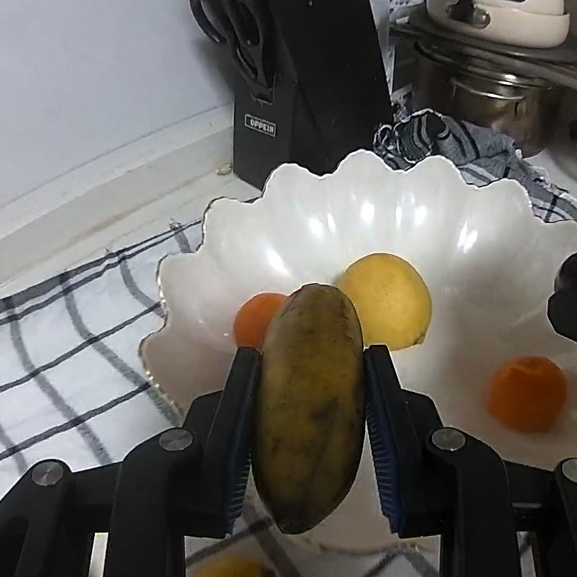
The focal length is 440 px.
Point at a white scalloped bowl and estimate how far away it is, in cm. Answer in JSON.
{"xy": [486, 257], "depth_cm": 31.3}
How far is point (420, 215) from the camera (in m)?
0.331
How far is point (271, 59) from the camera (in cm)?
33.1
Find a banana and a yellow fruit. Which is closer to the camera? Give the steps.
Banana: pixel (309, 401), depth ~ 9.2 cm
Yellow fruit: pixel (388, 292), depth ~ 24.7 cm
Comparison: 9.2 < 24.7
Answer: banana
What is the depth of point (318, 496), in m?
0.079
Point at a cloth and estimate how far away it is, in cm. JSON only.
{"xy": [38, 375], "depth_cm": 26.4}
